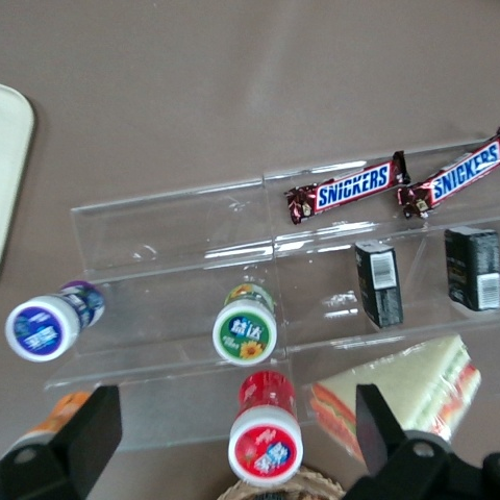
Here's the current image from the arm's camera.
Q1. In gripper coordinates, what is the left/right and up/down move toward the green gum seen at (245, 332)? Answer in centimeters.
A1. You'd move 1.0 centimeters left and 4.1 centimeters down.

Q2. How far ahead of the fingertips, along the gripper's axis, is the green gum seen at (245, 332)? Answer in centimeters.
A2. Looks like 18.4 centimeters.

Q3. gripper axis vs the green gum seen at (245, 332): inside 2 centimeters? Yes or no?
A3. No

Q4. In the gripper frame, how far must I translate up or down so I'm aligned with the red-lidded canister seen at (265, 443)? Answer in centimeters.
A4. It's 10.5 centimeters down.

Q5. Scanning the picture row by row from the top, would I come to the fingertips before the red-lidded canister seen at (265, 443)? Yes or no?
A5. Yes.

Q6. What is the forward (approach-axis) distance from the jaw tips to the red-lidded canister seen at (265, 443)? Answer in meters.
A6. Looks like 0.125 meters.

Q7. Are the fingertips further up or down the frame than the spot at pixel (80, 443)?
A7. The fingertips are further up in the frame.

